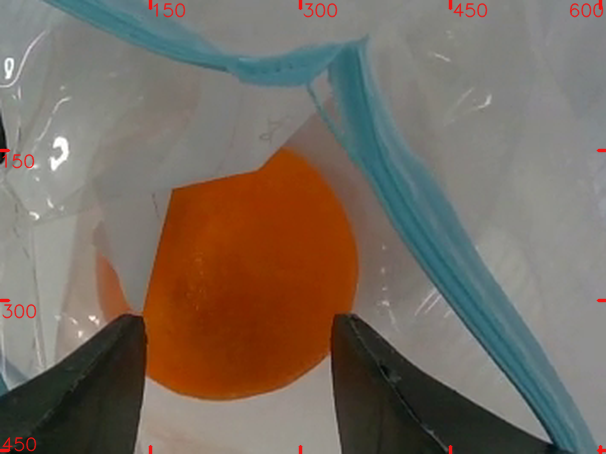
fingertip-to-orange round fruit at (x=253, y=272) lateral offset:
0.4 cm to the right.
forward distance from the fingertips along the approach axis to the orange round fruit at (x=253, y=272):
3.3 cm.
